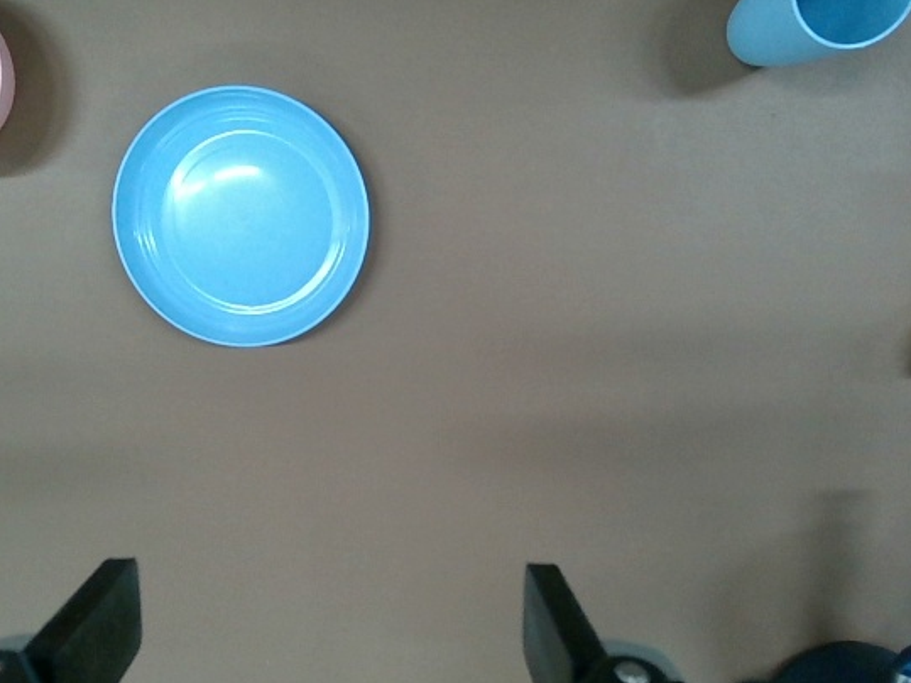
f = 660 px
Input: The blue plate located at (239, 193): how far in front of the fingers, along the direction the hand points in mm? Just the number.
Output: 375
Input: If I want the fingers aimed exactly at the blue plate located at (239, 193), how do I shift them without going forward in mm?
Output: left by 99 / up by 135
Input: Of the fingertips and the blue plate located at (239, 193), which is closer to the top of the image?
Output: the blue plate located at (239, 193)
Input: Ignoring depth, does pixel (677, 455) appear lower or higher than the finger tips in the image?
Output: higher
